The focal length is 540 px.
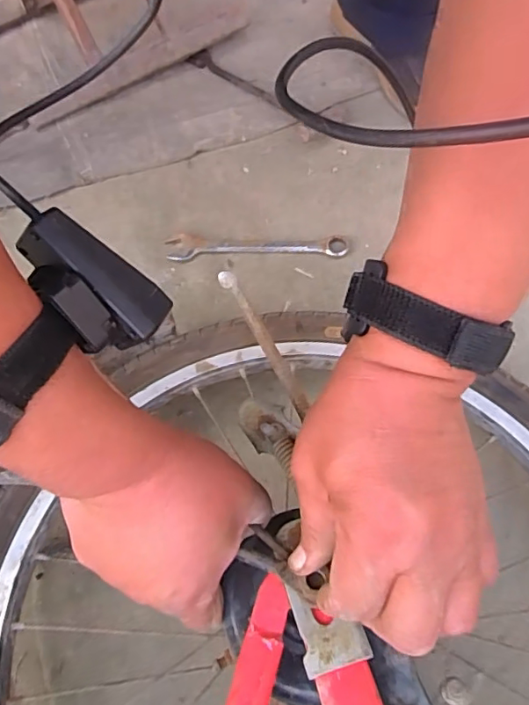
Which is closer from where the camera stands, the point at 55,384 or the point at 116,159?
the point at 55,384

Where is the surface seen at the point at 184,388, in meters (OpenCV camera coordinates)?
(-0.066, 0.030, 0.446)

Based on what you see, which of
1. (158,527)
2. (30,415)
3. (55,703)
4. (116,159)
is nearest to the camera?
(30,415)

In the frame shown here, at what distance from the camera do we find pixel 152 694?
0.396 metres

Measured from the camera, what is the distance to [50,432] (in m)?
0.218

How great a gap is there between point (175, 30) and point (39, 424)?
2.193 ft

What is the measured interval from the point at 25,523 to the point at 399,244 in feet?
1.035

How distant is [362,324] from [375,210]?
377 mm

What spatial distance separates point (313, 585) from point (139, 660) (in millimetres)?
207

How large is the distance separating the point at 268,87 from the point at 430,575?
63.3 centimetres

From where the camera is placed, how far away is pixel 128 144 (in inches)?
26.68

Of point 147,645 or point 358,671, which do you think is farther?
point 147,645

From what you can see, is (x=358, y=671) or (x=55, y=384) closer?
(x=55, y=384)

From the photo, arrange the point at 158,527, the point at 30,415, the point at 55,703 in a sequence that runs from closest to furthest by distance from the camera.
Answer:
1. the point at 30,415
2. the point at 158,527
3. the point at 55,703

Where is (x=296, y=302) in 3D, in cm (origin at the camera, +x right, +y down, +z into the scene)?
(3.2, -5.0, 55.0)

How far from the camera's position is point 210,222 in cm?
61.7

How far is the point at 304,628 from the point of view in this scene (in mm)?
279

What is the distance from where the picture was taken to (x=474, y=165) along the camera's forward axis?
8.36 inches

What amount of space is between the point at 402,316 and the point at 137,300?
120 millimetres

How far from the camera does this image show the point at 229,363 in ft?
1.483

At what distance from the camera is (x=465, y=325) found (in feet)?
0.739

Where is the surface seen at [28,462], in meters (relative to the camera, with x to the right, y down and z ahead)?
(-0.097, 0.045, 0.224)

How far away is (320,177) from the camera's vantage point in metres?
0.631
